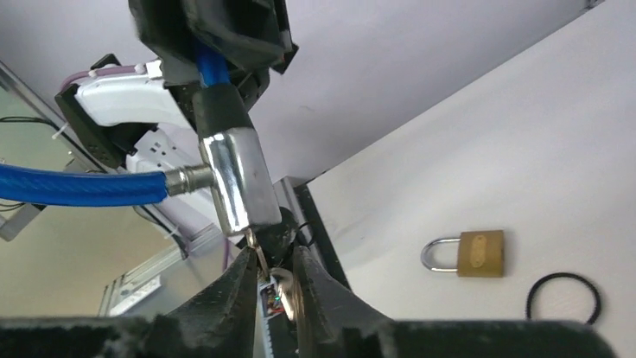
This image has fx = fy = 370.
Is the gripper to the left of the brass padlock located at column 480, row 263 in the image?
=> yep
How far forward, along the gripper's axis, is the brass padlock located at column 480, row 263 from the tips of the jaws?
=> Looks like 155 millimetres.
